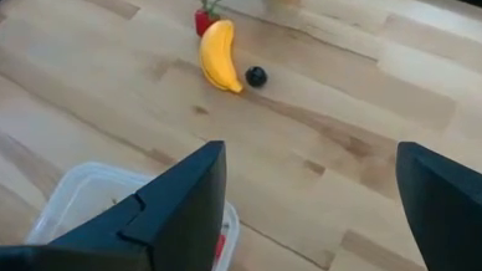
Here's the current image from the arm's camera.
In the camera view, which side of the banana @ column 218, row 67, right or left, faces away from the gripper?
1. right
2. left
2
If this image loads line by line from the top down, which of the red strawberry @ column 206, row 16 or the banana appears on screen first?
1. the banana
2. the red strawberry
2
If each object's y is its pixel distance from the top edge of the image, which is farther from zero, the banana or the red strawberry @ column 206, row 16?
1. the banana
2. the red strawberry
1
